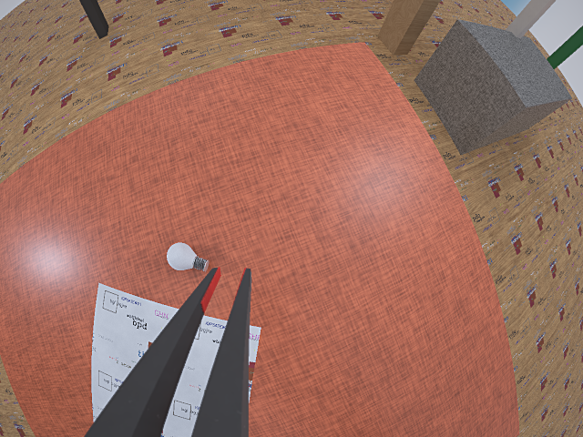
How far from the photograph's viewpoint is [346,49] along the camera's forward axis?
37.7 centimetres

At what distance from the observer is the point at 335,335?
0.896 feet

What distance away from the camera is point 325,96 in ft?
1.134

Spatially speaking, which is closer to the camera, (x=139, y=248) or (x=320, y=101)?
(x=139, y=248)

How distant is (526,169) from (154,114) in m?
1.871

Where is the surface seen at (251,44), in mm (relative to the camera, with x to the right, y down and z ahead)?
(-210, -896, 1131)

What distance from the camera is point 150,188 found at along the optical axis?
11.47 inches

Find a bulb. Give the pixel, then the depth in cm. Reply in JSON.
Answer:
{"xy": [185, 258], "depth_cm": 25.2}

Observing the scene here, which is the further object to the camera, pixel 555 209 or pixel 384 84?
pixel 555 209

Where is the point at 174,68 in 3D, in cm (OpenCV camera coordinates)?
(-58.2, -73.7, 105.7)

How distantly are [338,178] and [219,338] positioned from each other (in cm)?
23.4

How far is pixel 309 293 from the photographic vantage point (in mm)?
282

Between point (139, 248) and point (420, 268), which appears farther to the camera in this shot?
point (420, 268)

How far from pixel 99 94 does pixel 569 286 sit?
3.111 metres

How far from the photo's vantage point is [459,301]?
0.295m

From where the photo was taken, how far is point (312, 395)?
254 millimetres

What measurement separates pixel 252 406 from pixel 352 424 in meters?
0.125

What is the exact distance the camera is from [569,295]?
3.279ft
